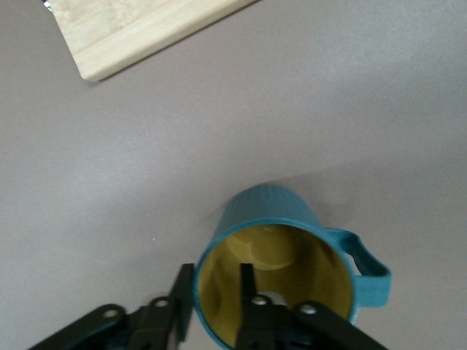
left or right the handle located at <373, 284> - right
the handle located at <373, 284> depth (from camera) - 149 millimeters
